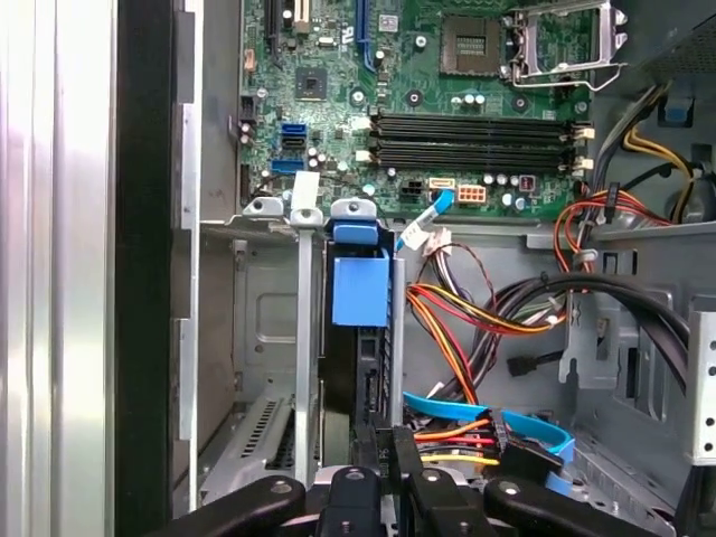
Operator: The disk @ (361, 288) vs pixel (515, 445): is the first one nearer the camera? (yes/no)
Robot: no
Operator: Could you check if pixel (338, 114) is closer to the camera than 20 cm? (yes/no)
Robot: no
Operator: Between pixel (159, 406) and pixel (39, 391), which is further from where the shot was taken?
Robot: Pixel (39, 391) is the farther one.
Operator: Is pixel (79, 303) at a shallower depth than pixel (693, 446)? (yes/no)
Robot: no
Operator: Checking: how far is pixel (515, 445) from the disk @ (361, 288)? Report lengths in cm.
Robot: The distance is about 7.5 cm.
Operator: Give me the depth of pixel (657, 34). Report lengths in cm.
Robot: It's about 25.6 cm away.
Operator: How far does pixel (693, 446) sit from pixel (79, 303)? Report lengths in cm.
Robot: approx 37.1 cm
